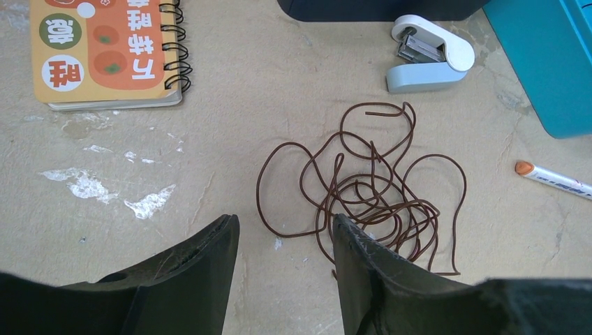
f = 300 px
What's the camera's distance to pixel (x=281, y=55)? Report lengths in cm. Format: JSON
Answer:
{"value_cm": 22.0}
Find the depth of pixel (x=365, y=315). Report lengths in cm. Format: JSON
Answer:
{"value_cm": 7.8}
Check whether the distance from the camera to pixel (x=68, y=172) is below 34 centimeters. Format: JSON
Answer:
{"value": true}
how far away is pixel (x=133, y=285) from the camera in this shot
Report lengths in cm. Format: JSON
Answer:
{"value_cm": 6.3}
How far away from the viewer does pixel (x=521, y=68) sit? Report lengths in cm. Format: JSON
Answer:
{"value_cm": 26.9}
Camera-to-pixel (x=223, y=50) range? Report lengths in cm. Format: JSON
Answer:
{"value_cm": 20.9}
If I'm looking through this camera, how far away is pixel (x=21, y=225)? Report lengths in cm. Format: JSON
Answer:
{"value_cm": 17.1}
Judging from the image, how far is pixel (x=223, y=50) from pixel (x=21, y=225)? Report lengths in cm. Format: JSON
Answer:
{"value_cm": 16.2}
